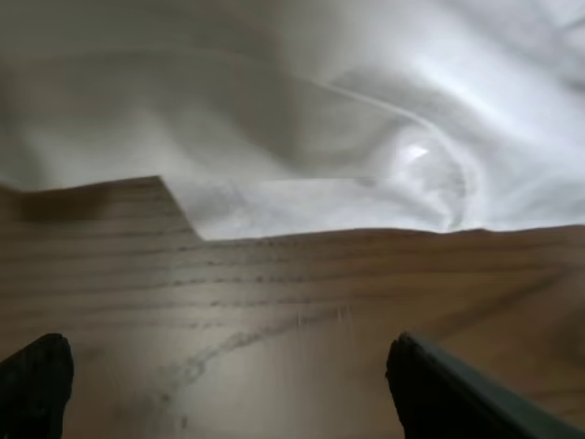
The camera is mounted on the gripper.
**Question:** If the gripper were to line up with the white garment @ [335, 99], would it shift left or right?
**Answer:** right

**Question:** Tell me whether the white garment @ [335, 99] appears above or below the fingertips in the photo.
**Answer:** above

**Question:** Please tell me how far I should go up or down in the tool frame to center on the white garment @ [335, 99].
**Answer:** 4.0 cm up

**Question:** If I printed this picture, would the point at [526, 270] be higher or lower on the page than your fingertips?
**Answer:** higher

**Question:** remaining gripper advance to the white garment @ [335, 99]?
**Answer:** 8.1 cm

